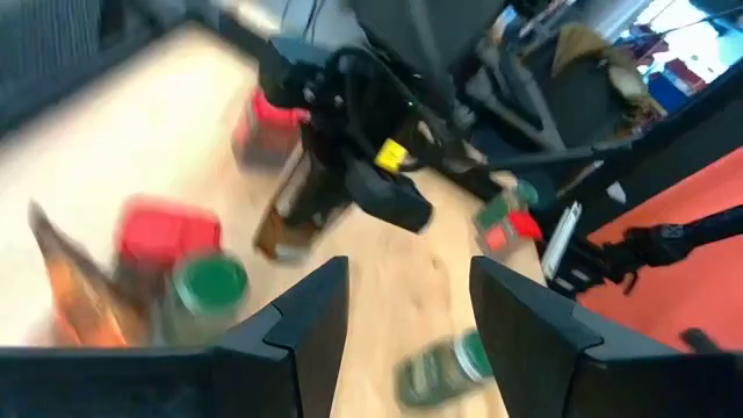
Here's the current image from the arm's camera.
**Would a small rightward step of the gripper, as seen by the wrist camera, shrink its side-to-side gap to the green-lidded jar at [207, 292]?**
no

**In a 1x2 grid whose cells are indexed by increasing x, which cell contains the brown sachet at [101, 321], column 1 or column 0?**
column 0

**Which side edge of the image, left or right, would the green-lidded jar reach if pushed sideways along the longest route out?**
right

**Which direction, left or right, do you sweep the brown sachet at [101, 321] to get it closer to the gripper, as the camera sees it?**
right

